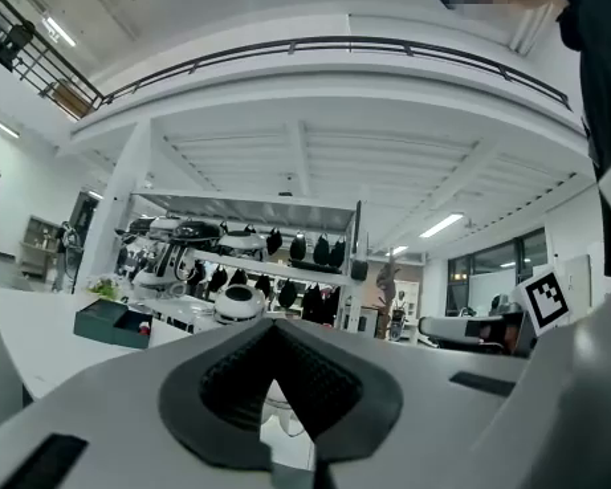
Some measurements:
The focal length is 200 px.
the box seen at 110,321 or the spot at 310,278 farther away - The spot at 310,278
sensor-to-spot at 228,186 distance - 11 ft
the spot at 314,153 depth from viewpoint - 7 ft
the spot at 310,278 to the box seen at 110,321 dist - 3 ft
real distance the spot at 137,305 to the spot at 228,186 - 9 ft
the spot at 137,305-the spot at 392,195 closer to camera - The spot at 137,305
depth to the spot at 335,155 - 7 ft
